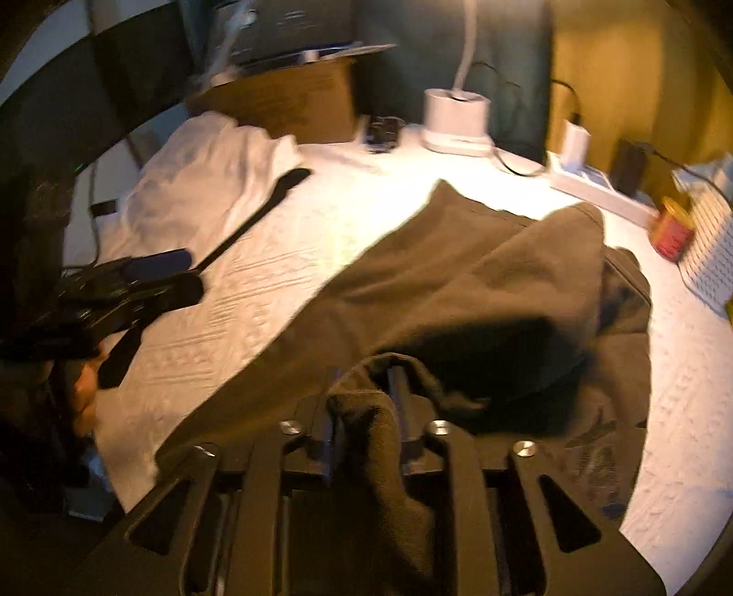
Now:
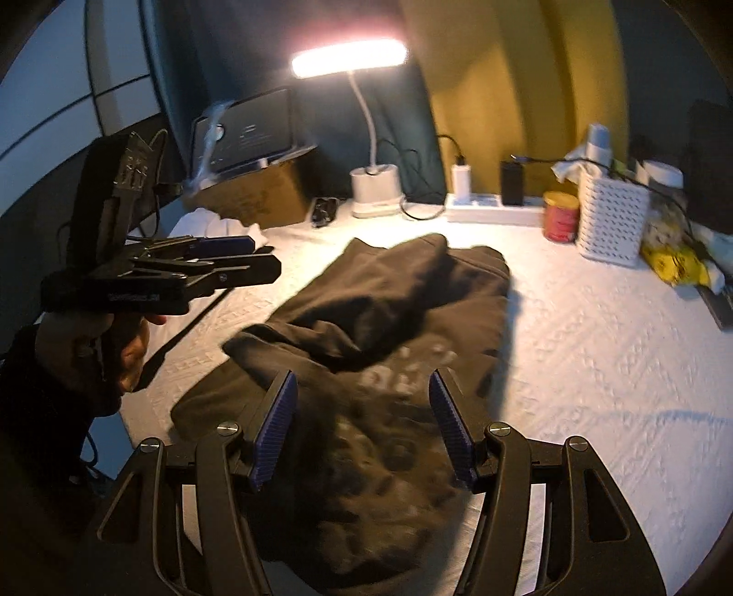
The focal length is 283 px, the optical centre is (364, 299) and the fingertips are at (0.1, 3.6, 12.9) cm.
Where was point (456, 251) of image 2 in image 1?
[609, 252]
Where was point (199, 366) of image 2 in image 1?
[192, 367]
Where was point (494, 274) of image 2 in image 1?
[643, 298]
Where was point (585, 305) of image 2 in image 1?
[692, 353]
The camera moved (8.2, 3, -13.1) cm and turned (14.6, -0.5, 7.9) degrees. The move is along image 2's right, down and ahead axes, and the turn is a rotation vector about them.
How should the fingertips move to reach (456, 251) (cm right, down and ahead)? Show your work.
Match in image 1: (609, 252)
Lens distortion: too large to triangulate
Estimated depth ~ 29.5 cm
Right of the camera ~ 10.0 cm
Down from the camera ~ -5.3 cm
Offset = (right, down, depth) - fingertips = (10.0, -5.3, 29.5) - (0.1, 3.6, 12.9) = (9.9, -8.9, 16.6) cm
Would the fingertips close on that exact spot? no
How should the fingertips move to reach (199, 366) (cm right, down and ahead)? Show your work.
Match in image 1: (192, 367)
Lens distortion: significant, but it mostly cancels in the depth
Without the rotation = (192, 367) rotated by (-14.6, 0.5, -7.9) degrees = (193, 476)
Parallax in y = 476 - 366 = 110 px
Pixels from centre = 476 - 299 = 177 px
Depth = (focal length * move down - pixels from centre * move ahead) / parallax = (283 * 3 - 177 * (-13.1)) / 110 = (849 - (-2318.7)) / 110 = 3167.7 / 110 = 28.8 cm
Right of the camera ~ -19.5 cm
Down from the camera ~ 7.9 cm
Offset = (right, down, depth) - fingertips = (-19.5, 7.9, 28.8) - (0.1, 3.6, 12.9) = (-19.6, 4.3, 15.9) cm
Would the fingertips close on that exact spot? no
